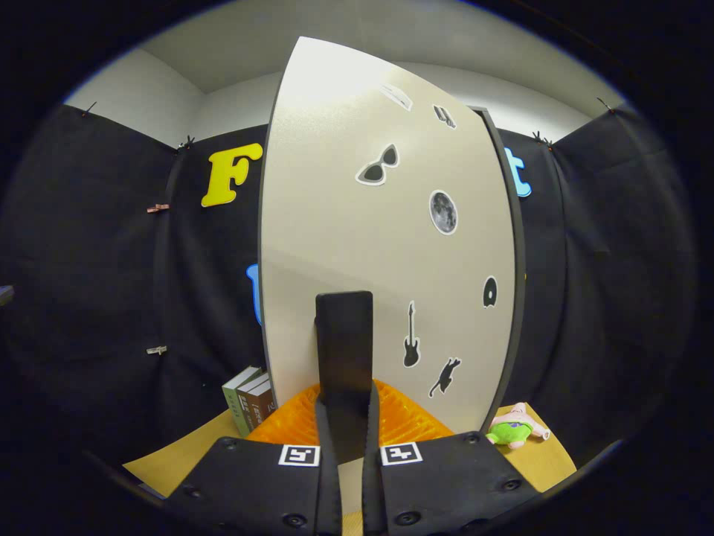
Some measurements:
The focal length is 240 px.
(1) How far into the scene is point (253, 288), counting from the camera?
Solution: That's 87.0 centimeters.
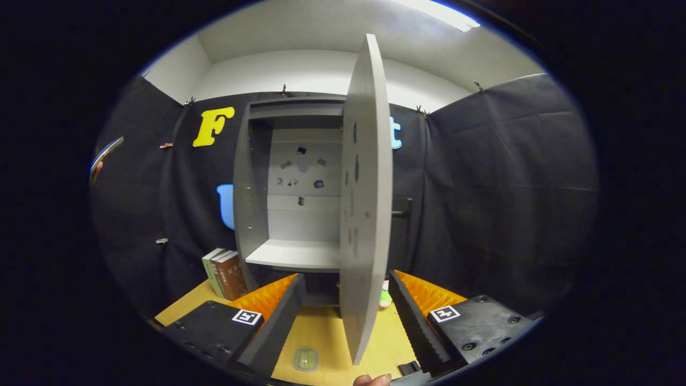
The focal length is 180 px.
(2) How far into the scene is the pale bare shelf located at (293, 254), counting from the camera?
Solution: That's 61.4 centimeters.
